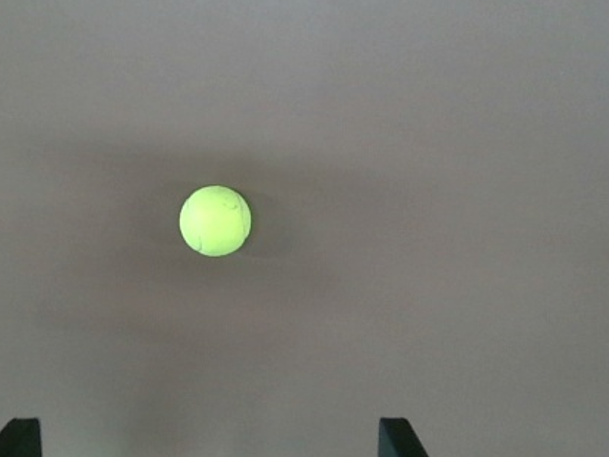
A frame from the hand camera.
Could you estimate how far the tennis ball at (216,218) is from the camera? 515 millimeters
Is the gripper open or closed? The gripper is open, with its two jaws apart.
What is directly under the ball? A plain grey surface.
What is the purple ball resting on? The ball is yellow-green, not purple; it's on a plain grey surface.
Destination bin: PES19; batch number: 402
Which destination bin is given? The destination bin is PES19.
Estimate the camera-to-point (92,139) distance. 524 millimeters
